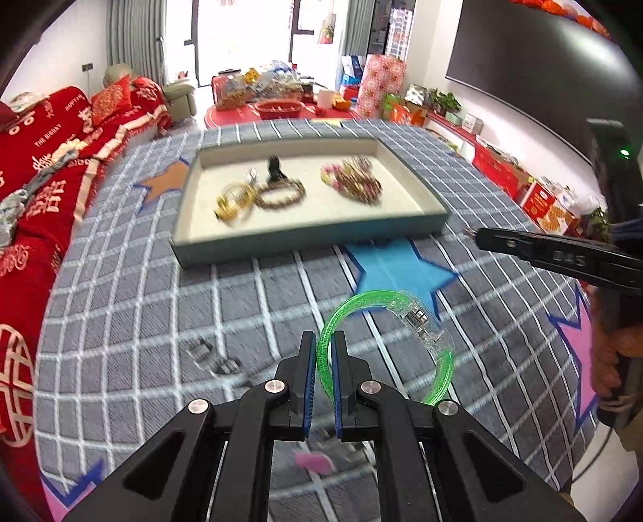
Does the camera see the point at (445, 252) from a shorter distance than the point at (295, 79)?
a) No b) Yes
-> b
Could you estimate how far the point at (313, 116) is from the camera?
a) 195.1 cm b) 130.8 cm c) 87.6 cm
-> c
I want to know how far the point at (444, 288) is from the camera.
a) 12.3 cm b) 73.7 cm c) 40.6 cm d) 22.4 cm
-> d
Given the point at (281, 480) and the point at (291, 355), return the one closer to the camera.
a) the point at (281, 480) b) the point at (291, 355)
-> a
